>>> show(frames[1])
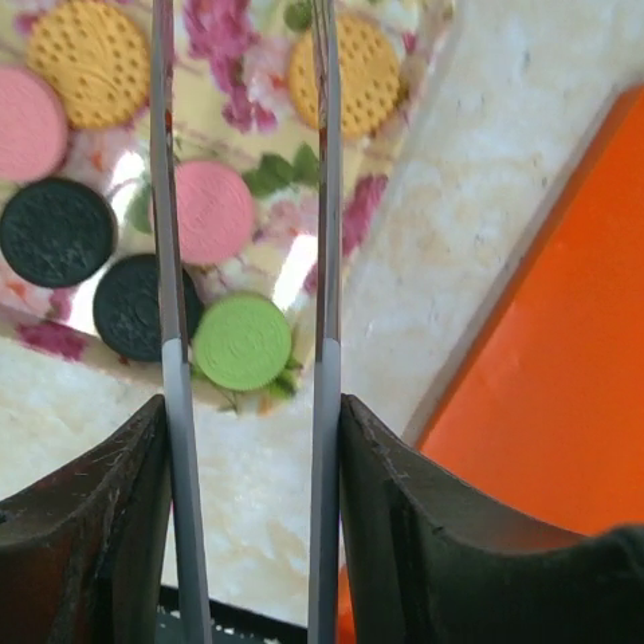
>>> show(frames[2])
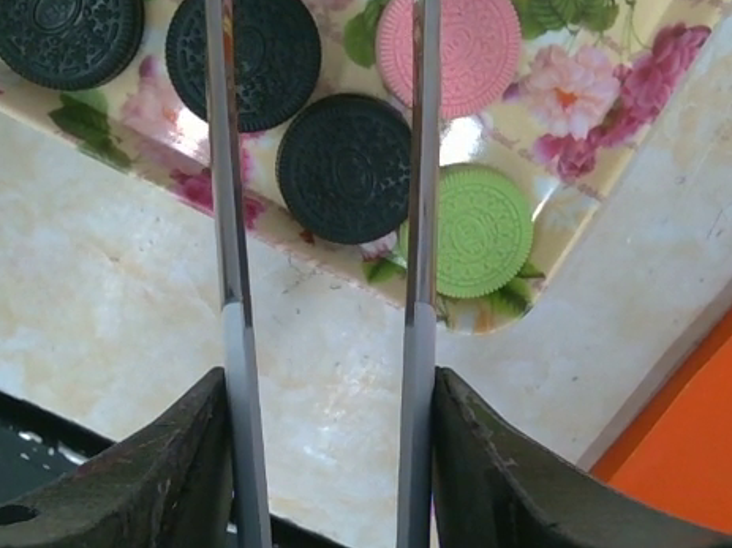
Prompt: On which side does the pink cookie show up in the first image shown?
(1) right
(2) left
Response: 2

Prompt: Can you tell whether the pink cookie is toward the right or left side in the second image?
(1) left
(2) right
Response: 2

